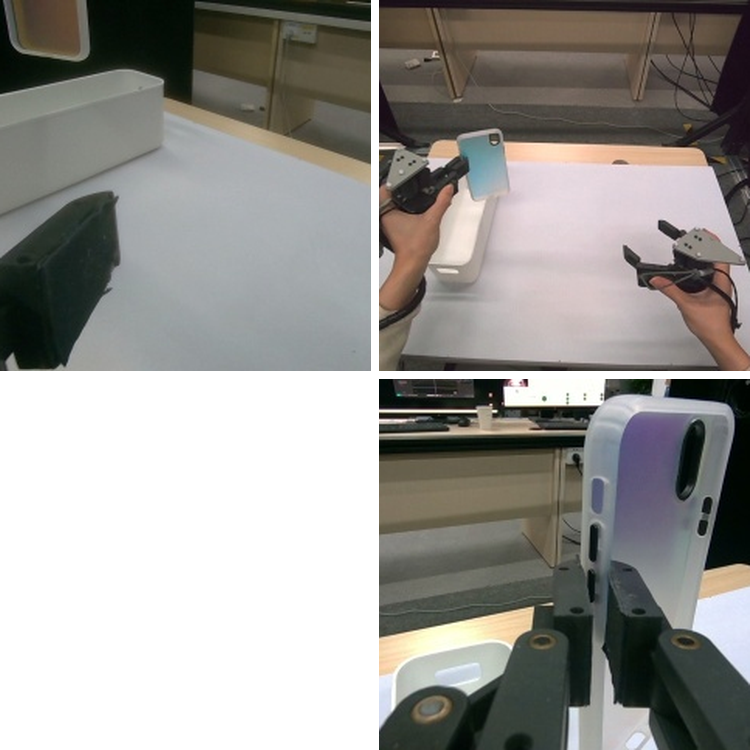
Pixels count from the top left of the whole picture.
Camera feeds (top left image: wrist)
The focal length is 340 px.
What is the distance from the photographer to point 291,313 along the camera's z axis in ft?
0.834

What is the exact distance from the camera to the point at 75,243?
0.234 ft

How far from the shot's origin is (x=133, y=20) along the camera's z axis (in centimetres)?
120.9

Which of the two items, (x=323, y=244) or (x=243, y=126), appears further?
(x=243, y=126)

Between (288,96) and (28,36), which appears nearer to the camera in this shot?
(28,36)

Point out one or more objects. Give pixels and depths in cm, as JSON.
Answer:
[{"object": "bin", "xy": [30, 142], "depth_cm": 35.8}, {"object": "case", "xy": [47, 26], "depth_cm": 31.6}]

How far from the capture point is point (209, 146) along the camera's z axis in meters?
0.500

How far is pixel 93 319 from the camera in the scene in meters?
0.260

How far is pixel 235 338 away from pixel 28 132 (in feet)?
0.901

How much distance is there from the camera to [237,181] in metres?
0.417

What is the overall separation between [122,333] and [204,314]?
0.199 ft

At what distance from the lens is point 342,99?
1.607 metres

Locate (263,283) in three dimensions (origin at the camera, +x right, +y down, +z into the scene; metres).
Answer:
(0.067, 0.084, 0.280)

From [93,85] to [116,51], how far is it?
2.593ft

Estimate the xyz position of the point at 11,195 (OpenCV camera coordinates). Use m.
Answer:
(-0.176, 0.010, 0.366)

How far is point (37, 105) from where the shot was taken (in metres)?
0.446

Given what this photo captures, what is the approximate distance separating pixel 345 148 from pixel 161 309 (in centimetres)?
195.1

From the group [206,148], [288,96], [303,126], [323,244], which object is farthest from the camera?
[303,126]
